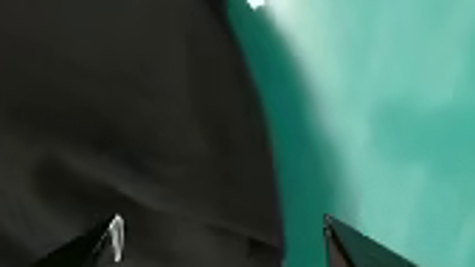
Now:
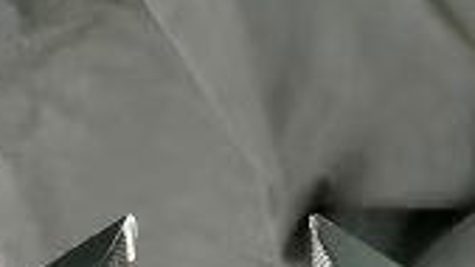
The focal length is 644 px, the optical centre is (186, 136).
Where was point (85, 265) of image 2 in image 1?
on the gripper
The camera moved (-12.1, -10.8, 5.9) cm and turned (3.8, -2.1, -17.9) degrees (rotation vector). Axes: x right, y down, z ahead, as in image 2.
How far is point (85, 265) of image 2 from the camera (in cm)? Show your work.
Match in image 1: it moves with the camera, so can't triangulate
Depth by eye: about 13.3 cm
